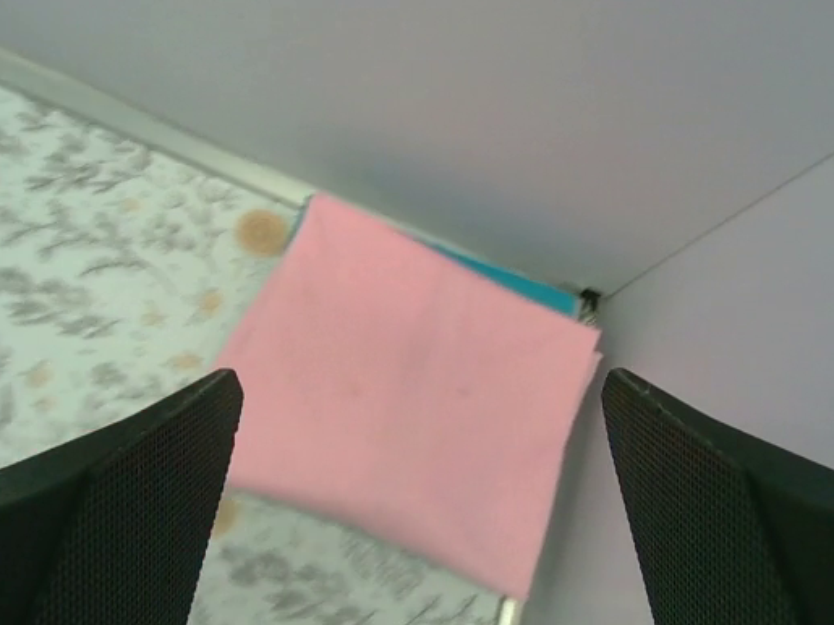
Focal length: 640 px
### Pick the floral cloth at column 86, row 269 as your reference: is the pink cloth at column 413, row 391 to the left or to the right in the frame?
right

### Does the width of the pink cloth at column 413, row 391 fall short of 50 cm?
yes

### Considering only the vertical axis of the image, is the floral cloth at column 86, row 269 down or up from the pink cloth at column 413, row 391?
up

